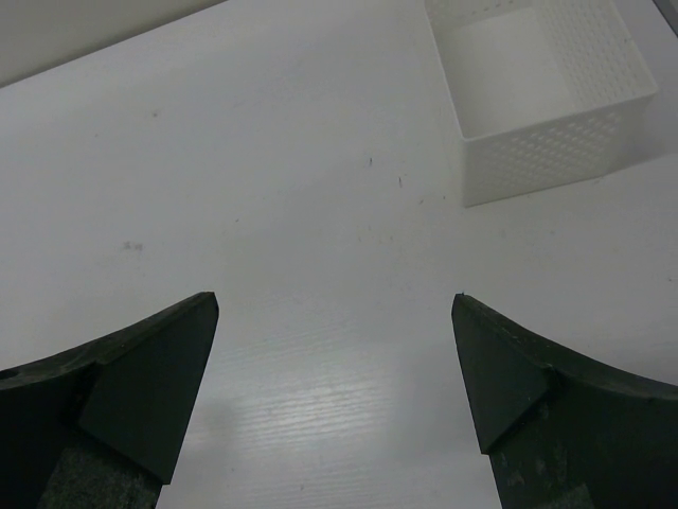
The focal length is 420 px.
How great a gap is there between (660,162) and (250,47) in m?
0.433

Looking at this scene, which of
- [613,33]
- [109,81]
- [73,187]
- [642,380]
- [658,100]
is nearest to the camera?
[642,380]

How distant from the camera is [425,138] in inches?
15.37

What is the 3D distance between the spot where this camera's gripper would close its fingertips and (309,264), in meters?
0.229

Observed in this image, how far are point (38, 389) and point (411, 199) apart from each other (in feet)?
1.088

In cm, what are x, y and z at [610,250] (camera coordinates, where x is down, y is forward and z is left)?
(-0.1, 31.9, -20.3)

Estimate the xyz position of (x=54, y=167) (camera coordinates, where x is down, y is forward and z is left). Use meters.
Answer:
(-0.103, 0.500, 0.358)

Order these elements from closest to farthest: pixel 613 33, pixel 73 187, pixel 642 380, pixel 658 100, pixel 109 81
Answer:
pixel 642 380 → pixel 613 33 → pixel 658 100 → pixel 73 187 → pixel 109 81

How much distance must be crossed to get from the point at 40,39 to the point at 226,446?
564 millimetres

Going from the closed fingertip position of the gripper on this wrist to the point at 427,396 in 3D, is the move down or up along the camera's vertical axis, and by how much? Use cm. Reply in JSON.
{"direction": "down", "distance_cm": 9.1}

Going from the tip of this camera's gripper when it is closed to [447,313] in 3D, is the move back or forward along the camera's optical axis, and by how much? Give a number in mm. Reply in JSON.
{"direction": "forward", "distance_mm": 184}

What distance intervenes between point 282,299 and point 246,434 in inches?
4.50

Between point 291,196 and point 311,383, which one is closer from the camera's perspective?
point 311,383

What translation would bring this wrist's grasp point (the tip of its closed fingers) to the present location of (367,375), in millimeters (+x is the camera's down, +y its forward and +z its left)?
(80, 183, -21)

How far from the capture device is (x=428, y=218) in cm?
36.3

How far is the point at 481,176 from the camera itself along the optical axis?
0.311 m

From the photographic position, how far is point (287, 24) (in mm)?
485

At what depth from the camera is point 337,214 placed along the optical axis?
38.6 cm

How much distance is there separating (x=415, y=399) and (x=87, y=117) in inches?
20.15

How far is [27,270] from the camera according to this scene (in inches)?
17.94

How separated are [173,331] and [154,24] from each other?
1.887 feet

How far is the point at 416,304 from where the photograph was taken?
34.1 centimetres

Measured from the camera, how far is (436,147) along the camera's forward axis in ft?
1.262

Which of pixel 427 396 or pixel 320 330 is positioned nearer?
pixel 427 396

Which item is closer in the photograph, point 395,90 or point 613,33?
point 613,33

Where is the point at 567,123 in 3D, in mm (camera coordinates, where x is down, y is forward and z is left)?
(-82, 264, -140)

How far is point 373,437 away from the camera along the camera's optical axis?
315 millimetres
